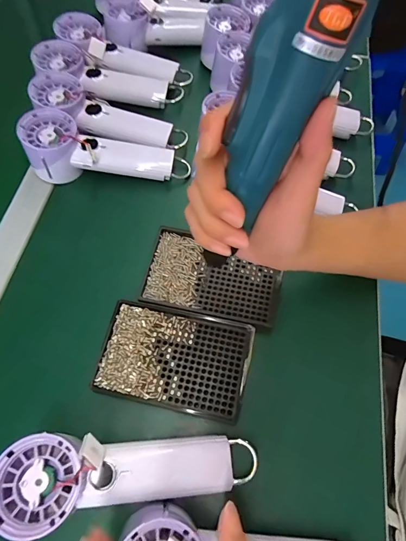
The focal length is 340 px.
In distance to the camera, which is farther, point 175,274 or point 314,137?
point 175,274

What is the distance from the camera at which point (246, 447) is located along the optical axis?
290 mm

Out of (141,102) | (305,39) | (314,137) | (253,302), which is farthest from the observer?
(141,102)

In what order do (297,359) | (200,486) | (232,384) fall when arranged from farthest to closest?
(297,359) > (232,384) > (200,486)

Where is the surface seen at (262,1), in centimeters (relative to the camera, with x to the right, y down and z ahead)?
(8.8, -39.4, 49.5)

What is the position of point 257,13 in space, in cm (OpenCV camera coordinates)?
(7.9, -37.1, 48.7)

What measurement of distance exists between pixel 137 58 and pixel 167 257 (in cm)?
32.1

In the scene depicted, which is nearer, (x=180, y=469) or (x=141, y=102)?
(x=180, y=469)

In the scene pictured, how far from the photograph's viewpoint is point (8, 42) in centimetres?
93.3

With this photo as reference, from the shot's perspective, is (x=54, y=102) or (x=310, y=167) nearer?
(x=310, y=167)

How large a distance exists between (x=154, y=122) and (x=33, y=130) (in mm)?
144

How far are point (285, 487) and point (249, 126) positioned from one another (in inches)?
18.00

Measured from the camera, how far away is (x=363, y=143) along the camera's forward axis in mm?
442

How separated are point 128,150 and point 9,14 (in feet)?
2.773

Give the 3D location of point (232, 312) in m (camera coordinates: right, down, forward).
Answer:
(0.029, 0.043, 0.342)

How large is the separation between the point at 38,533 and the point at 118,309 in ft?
0.582

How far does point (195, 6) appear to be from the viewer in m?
0.533

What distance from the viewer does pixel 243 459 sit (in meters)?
0.284

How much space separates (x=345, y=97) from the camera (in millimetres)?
475

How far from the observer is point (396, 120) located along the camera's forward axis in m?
1.213

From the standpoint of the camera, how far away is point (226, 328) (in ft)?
1.094

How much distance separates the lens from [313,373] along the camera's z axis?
515mm
